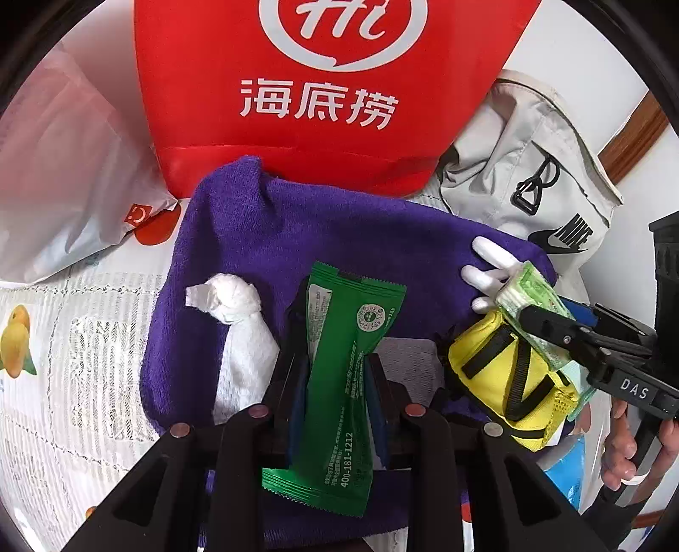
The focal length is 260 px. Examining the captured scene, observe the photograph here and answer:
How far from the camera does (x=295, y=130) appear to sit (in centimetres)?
14.1

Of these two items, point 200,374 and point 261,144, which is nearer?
point 200,374

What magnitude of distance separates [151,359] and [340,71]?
0.595ft

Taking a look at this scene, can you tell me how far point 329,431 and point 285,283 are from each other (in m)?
0.10

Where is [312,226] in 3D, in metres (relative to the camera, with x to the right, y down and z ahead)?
(-0.016, -0.049, 0.180)

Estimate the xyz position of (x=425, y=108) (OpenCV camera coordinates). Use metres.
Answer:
(0.060, -0.124, 0.133)

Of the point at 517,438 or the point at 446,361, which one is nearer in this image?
the point at 517,438

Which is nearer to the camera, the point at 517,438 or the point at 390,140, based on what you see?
the point at 517,438

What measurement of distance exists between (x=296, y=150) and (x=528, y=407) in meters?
0.23

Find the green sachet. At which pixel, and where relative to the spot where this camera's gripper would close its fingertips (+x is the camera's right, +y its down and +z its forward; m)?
(340, 382), offset (0.003, 0.006, -0.013)

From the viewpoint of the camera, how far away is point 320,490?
88 mm

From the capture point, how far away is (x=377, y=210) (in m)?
0.18

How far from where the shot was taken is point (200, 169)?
0.16 m

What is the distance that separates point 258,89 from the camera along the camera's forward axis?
10.9 centimetres

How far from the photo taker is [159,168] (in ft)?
0.53

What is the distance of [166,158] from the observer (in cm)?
14.0

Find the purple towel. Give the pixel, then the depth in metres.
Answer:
[297, 229], 0.179 metres

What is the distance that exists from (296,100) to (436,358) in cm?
18.9

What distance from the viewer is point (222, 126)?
12.8 cm
